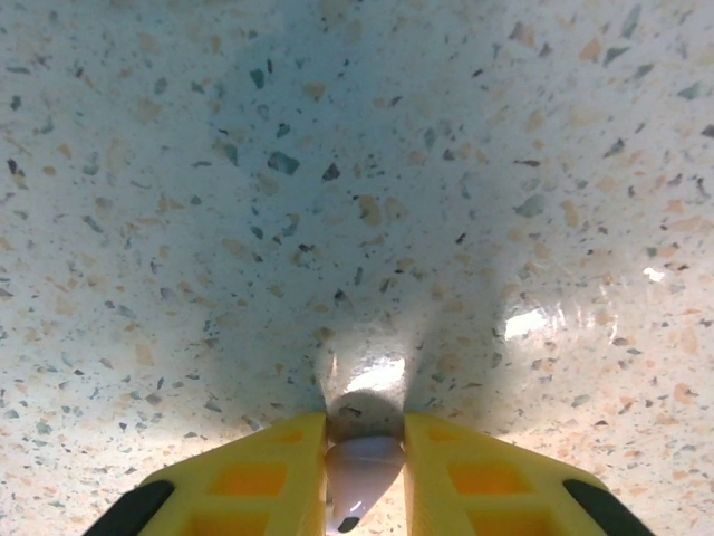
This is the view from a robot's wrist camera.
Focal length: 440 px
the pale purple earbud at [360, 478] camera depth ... 3.5 in
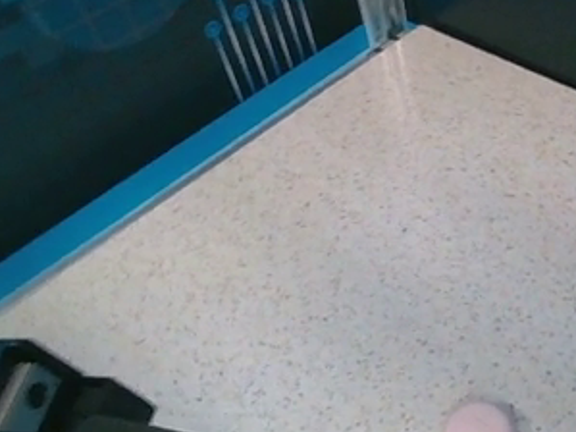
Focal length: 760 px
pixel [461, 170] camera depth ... 27.6 in
